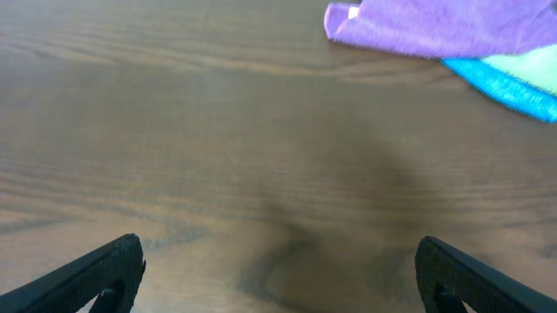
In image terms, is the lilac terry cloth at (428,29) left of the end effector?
no
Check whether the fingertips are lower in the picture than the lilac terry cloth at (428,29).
yes
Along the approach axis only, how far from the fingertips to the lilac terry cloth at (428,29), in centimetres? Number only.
28.1
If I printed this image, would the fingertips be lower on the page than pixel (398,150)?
yes
